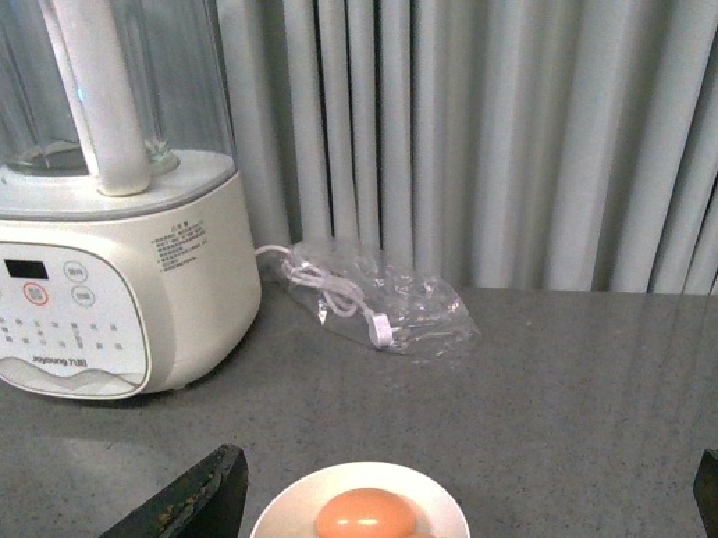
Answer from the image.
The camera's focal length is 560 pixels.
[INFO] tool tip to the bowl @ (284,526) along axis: 5.7 inches.
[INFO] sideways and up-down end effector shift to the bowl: Left 3.3 inches, down 7.2 inches.
